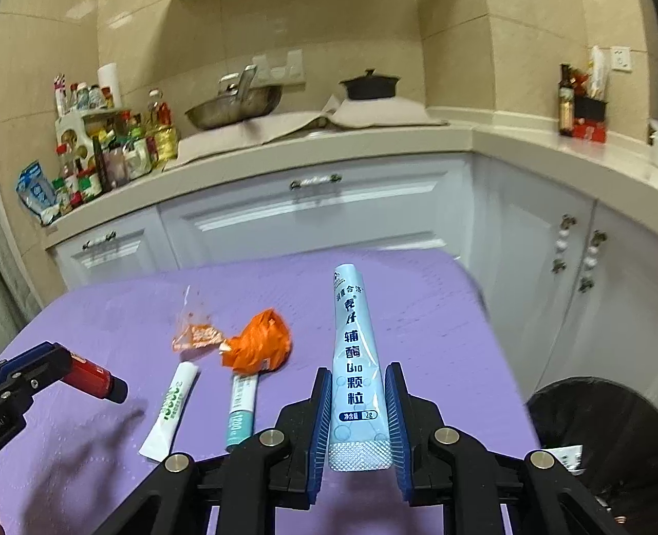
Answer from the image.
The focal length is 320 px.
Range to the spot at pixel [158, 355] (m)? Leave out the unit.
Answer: 0.285
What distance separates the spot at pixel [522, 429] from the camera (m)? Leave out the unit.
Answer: 0.160
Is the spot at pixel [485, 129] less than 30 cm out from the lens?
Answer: No.
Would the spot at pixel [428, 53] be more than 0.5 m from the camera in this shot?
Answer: Yes.
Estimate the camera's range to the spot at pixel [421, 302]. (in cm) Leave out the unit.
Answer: 29.7
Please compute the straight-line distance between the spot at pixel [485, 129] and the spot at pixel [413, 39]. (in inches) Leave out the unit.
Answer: 28.7
